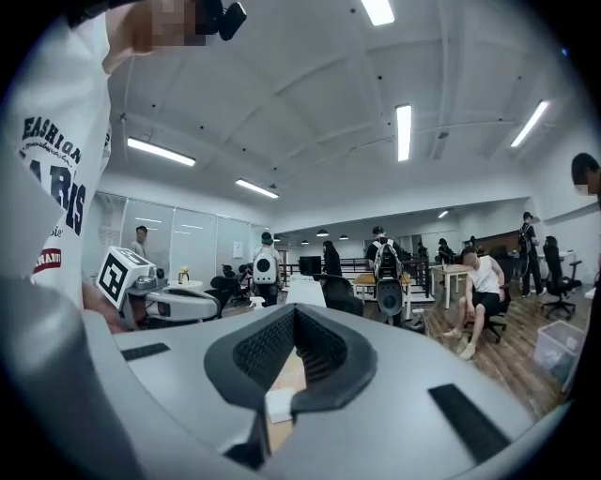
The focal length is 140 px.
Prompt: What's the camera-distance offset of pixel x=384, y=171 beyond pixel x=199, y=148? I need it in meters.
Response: 0.66

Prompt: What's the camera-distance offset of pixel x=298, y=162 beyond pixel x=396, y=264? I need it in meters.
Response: 2.08

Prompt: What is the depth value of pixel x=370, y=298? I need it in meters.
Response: 3.31

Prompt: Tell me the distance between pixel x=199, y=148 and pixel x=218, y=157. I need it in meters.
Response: 0.50

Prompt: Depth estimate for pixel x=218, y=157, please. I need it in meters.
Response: 2.96

